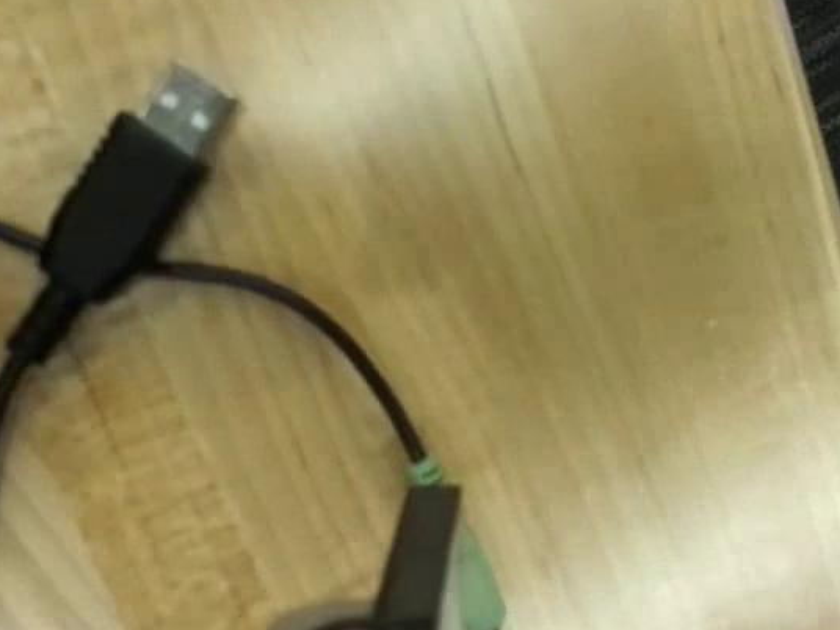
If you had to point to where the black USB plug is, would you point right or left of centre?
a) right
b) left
b)

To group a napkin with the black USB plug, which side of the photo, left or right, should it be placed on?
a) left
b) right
a)

